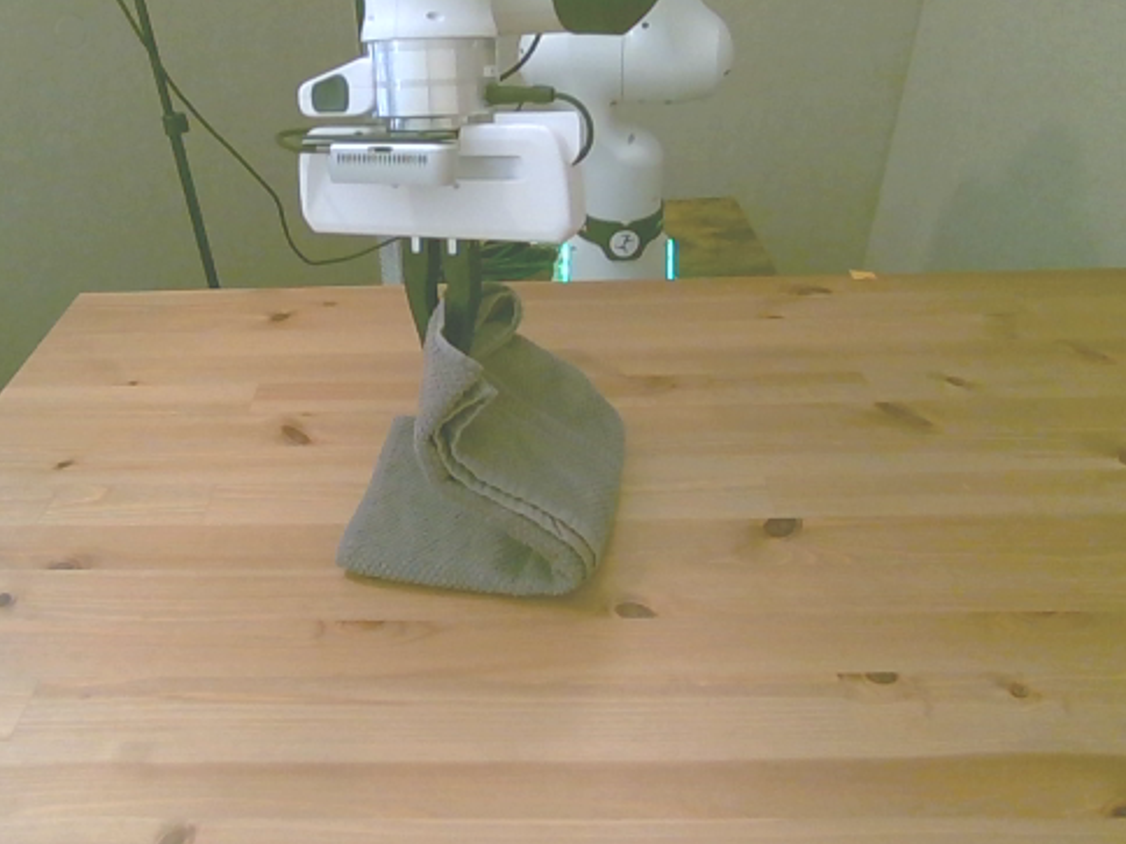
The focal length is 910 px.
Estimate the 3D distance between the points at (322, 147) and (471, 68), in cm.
12.3
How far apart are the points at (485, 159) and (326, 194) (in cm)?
12.3
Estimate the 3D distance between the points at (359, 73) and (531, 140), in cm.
11.8
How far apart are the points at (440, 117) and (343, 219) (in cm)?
10.9
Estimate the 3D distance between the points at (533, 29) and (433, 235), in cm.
15.9
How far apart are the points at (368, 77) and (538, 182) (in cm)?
12.5
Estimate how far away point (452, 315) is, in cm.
64.1
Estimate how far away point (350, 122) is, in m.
0.60
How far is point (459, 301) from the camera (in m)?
0.65
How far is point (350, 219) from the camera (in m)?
0.64
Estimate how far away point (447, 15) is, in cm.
55.3
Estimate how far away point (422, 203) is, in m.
0.61
